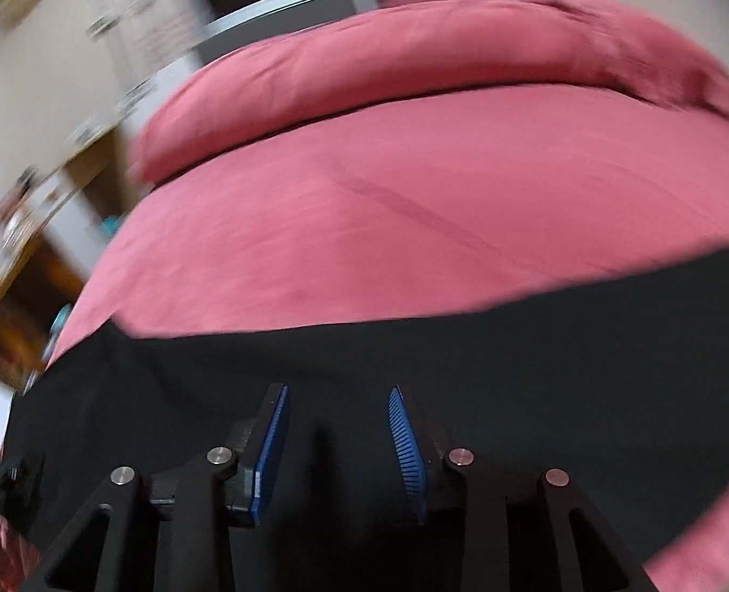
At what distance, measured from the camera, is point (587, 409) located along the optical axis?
14.3 cm

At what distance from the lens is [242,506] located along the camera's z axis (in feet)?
0.188

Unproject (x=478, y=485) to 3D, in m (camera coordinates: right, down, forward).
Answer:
(0.028, 0.044, 0.064)

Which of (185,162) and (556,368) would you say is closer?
(556,368)

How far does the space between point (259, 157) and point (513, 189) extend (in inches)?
17.59

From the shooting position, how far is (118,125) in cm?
148.3

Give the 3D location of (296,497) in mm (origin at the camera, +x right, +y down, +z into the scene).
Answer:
(-33, 101, 140)

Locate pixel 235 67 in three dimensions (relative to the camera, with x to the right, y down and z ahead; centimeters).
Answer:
(-27.7, -51.7, 56.5)

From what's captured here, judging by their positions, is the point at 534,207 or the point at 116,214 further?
the point at 116,214

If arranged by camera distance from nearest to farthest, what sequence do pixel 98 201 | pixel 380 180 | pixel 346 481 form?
1. pixel 346 481
2. pixel 380 180
3. pixel 98 201

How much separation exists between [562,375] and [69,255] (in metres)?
1.761

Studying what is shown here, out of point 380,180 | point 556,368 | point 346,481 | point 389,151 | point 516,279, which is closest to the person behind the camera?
point 346,481

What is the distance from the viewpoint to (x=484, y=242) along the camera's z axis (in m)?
0.252

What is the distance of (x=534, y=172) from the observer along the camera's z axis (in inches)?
11.92

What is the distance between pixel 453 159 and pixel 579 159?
0.159 m

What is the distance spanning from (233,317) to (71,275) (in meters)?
1.453

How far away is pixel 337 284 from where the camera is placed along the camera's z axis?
26.5 cm

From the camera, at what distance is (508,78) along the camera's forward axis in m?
0.514

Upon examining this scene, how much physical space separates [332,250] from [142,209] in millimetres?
596

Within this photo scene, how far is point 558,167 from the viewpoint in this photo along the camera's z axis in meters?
0.301

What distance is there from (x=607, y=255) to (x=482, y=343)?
141mm

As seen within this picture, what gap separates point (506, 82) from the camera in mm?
524

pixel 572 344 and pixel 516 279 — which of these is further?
pixel 516 279
